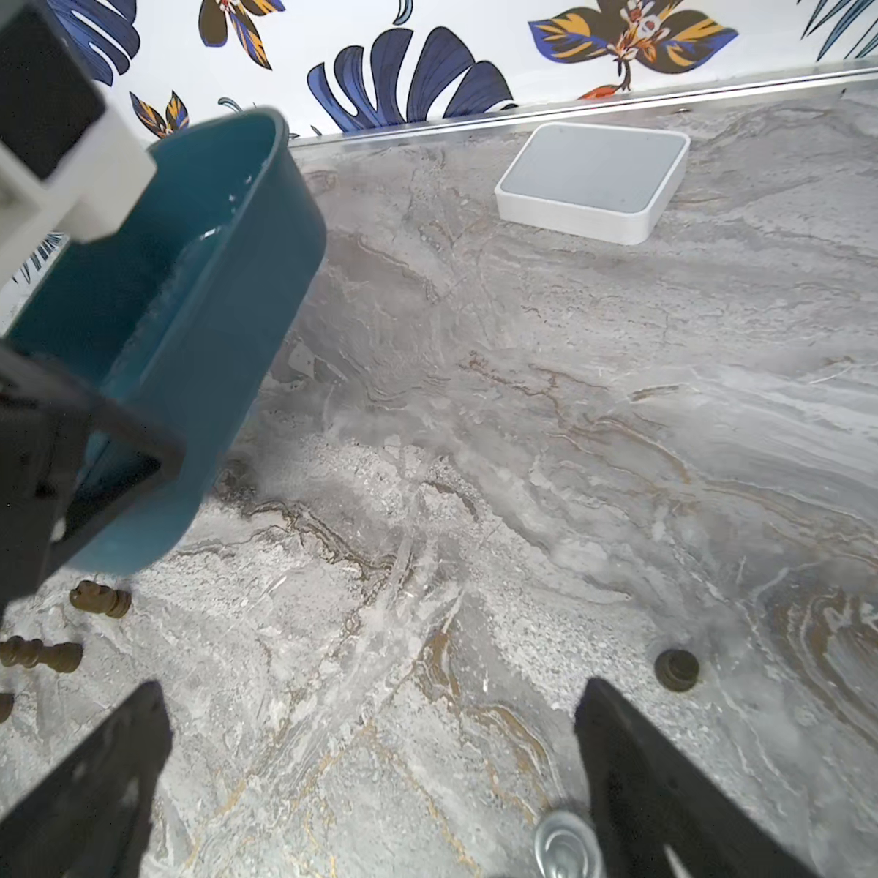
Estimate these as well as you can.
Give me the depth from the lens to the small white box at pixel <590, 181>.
321 mm
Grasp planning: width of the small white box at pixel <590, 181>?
107 mm
